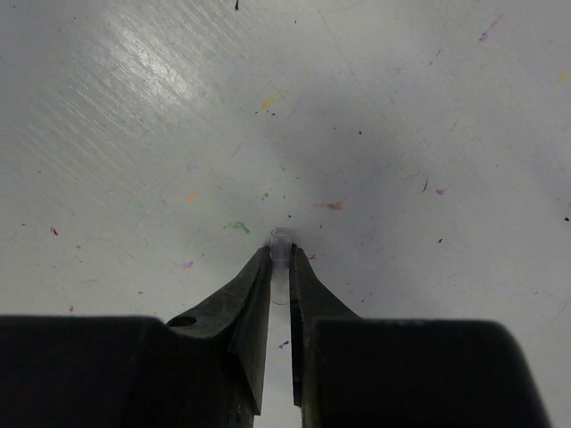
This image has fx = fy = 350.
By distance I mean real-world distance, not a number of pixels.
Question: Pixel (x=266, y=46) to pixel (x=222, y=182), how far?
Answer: Estimated: 5.1 cm.

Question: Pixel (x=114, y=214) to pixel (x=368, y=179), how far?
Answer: Estimated: 10.4 cm.

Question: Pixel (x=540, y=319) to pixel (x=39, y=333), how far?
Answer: Estimated: 19.9 cm.

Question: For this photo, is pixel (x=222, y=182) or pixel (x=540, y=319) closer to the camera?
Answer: The closer one is pixel (x=222, y=182).

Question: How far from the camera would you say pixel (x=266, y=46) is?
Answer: Approximately 11.5 cm.

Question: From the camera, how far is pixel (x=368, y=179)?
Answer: The camera is 13.5 cm from pixel (x=368, y=179).

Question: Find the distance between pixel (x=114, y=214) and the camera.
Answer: 14.3 cm from the camera.

